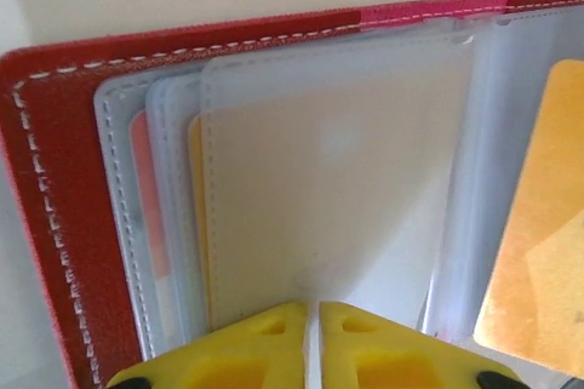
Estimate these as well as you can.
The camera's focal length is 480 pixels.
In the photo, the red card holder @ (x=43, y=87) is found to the left of the gripper.
